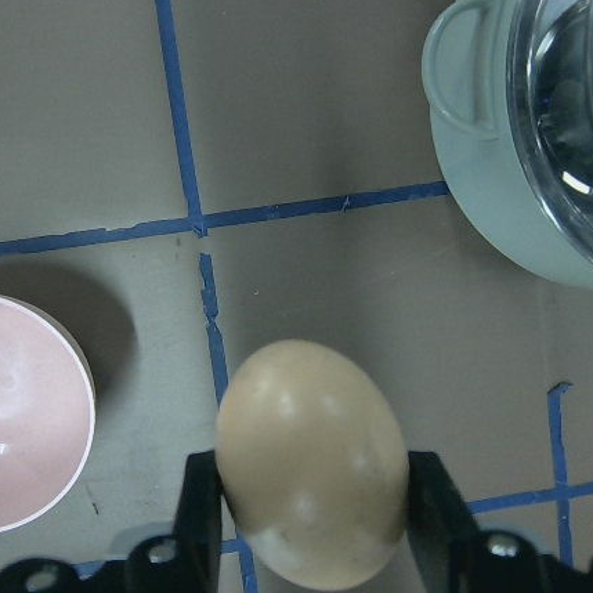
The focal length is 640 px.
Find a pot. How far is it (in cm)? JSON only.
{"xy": [517, 40], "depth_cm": 30.5}
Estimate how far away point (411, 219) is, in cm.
44.8
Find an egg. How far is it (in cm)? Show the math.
Location: (311, 465)
Edges: (217, 465), (407, 465)
Span in the image = 407 - 217 = 190 px
True span: about 4.3 cm
Depth = focal length * true span / span in the image = 640 * 4.3 / 190 = 14.5 cm
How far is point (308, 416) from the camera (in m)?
0.140
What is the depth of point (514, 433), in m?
0.470
